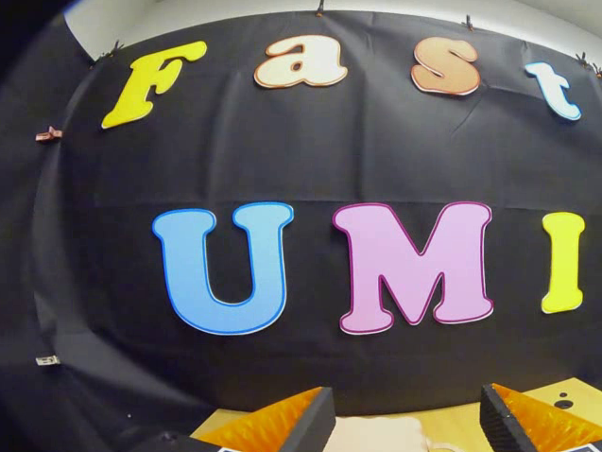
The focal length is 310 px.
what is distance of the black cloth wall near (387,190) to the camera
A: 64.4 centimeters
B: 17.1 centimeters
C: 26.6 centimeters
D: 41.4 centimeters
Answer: A
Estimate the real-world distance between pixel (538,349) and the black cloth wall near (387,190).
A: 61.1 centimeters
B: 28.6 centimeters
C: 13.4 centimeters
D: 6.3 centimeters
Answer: A
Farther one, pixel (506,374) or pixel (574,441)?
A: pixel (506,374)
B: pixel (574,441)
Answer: A
